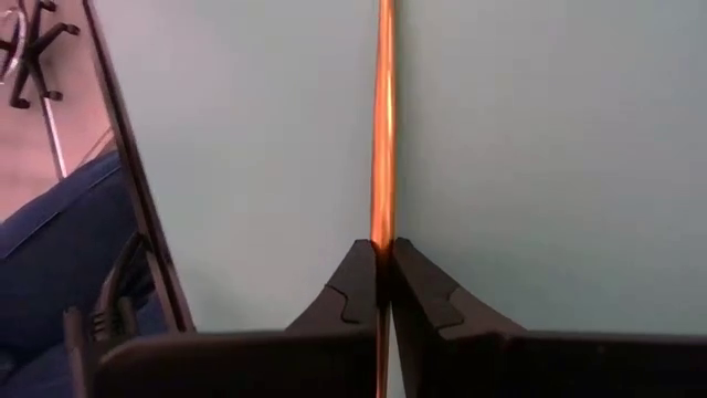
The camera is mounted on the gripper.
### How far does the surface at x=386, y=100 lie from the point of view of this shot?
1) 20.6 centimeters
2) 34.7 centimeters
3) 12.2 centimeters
3)

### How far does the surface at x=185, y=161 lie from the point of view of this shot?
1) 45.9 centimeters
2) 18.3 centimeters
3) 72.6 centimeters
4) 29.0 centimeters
2)

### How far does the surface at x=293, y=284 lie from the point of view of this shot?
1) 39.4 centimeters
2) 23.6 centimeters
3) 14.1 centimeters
3)

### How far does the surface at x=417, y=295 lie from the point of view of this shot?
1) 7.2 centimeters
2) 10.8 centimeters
1)

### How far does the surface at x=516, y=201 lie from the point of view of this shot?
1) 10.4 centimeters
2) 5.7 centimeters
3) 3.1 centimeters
1)

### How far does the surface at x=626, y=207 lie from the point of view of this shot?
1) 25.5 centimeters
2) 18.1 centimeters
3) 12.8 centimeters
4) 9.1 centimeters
4)

